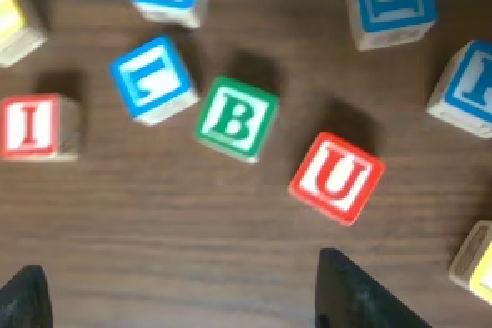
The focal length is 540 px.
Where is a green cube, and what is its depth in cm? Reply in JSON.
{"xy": [237, 117], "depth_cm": 24.1}
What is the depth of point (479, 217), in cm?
24.1
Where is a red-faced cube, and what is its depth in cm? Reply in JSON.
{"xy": [337, 175], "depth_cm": 22.8}
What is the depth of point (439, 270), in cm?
24.1
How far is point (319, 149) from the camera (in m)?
0.23
